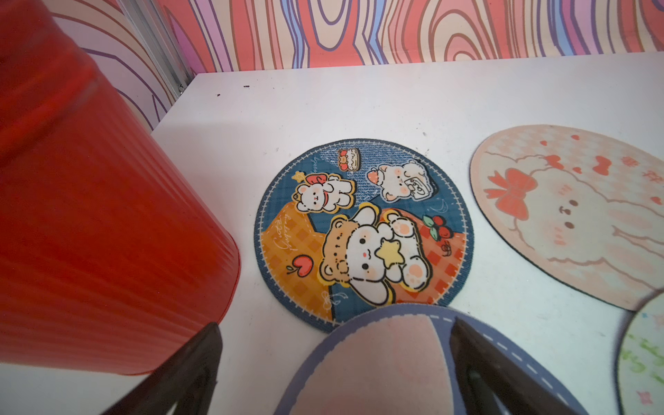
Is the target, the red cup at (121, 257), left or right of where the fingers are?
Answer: left
